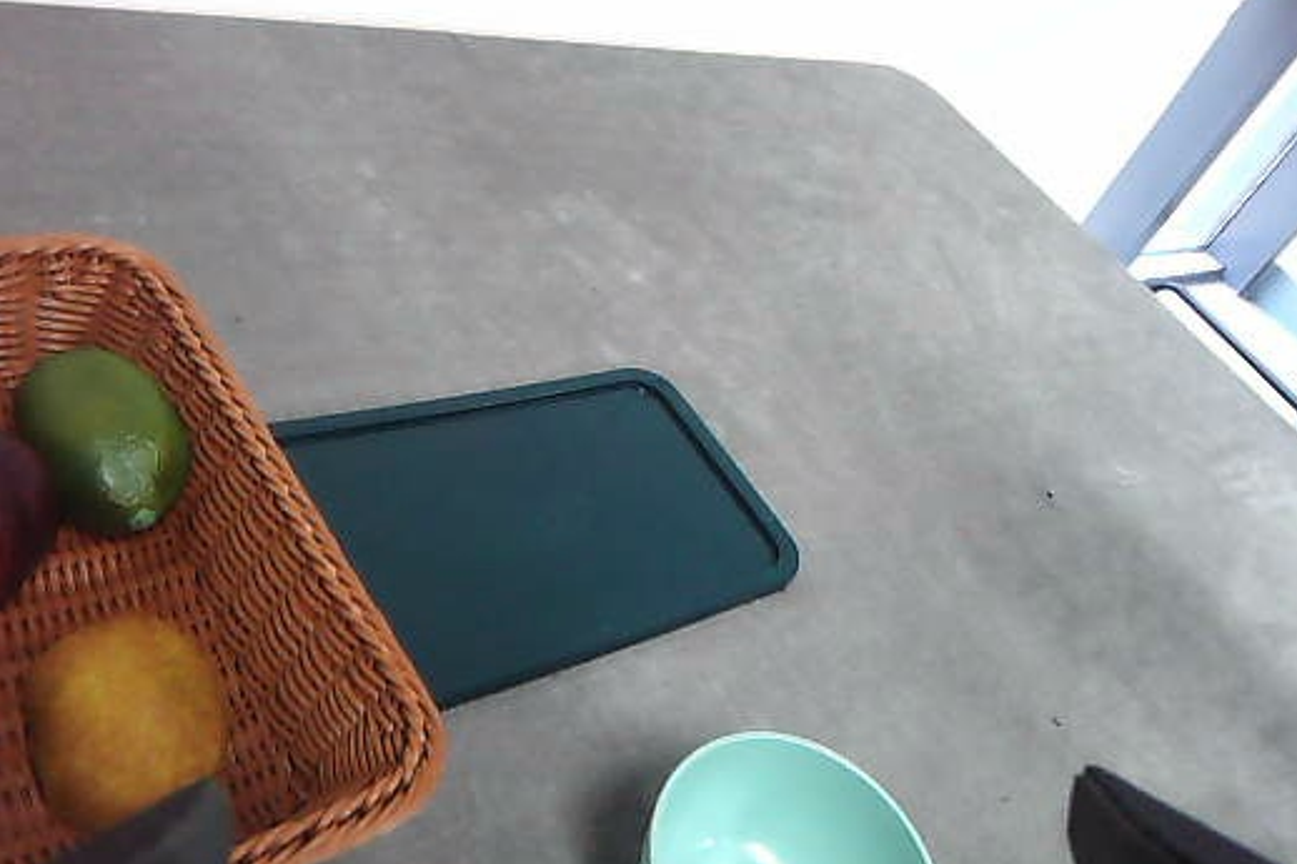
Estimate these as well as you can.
Query: Not the length, the width: how wide is the green fruit at <93, 411> (metres)?
Result: I'd put it at 0.048 m.
Query: How big is the green fruit at <93, 411> along its longest side (metres)?
Result: I'd say 0.075 m.
Query: distance from camera to the basket at <339, 742> (metres)?
Result: About 0.409 m from the camera.
Query: How far does the camera sit from the green fruit at <93, 411> (metres)?
Result: It's 0.426 m away.
